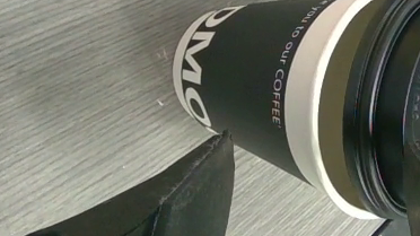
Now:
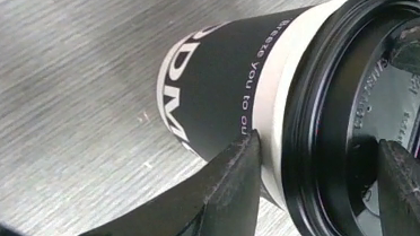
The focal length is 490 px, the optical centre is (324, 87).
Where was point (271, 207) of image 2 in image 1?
[267, 170]
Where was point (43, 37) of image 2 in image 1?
out of view
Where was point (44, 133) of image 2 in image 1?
[68, 50]
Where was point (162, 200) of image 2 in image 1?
on the gripper
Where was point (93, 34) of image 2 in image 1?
out of view
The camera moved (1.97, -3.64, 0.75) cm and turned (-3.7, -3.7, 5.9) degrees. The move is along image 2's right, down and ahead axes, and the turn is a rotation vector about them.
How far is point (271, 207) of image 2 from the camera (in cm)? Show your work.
In image 1: (267, 170)
Lens distortion: small
Without the rotation = (267, 170) rotated by (3.7, 3.7, -5.9) degrees = (306, 141)
Parallax in y = 141 - 207 = -66 px
Pixels from centre = 141 - 87 = 54 px
Depth = (focal length · move down - pixels from centre · move ahead) / parallax = (490 · (-3.64) - 54 · 0.75) / (-66) = (-1783.6 - 40.5) / (-66) = -1824.1 / (-66) = 27.6 cm
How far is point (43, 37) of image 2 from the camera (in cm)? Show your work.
In image 1: out of view, so can't triangulate
Estimated depth ≈ 19.1 cm
